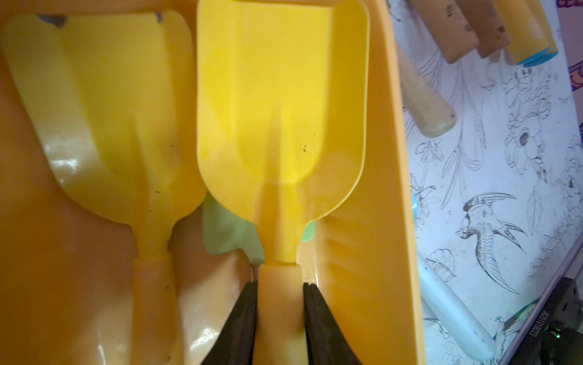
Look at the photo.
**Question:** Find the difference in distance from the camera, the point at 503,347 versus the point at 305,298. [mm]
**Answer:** Approximately 167mm

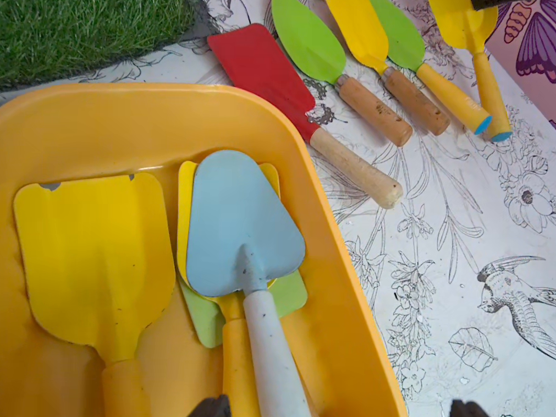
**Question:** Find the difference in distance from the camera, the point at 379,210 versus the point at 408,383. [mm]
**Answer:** Approximately 61mm

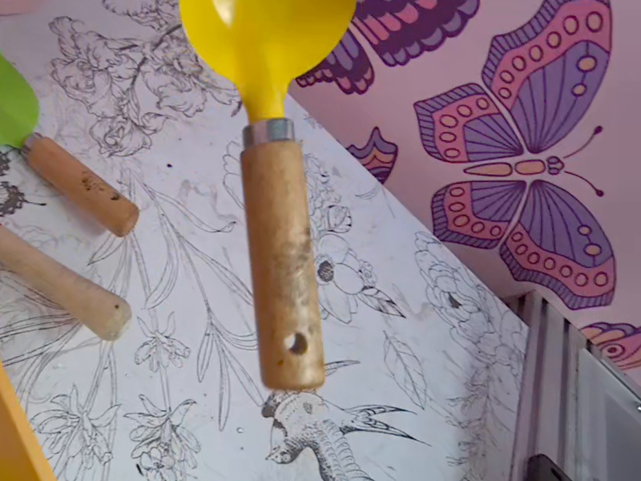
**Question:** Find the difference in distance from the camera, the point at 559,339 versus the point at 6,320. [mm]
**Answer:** Approximately 386mm

